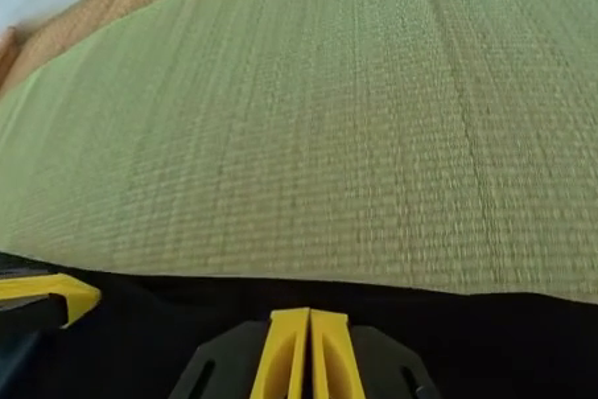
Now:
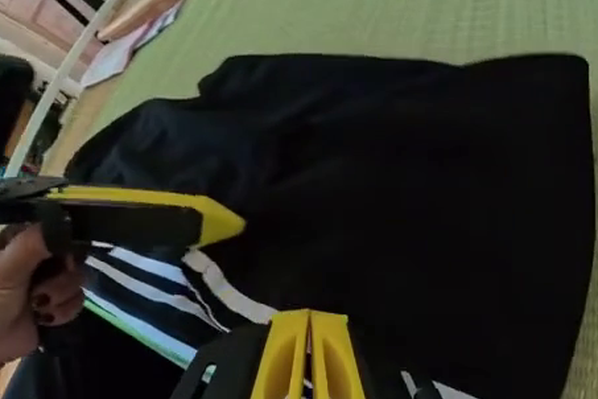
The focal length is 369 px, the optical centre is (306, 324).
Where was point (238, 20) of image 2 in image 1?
[3, 183]
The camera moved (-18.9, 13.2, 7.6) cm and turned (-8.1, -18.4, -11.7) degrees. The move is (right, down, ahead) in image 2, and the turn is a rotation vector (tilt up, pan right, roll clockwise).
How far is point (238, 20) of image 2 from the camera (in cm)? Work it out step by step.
Same point in image 1: (3, 183)
Lens distortion: too large to triangulate
Depth by eye ≈ 56.1 cm
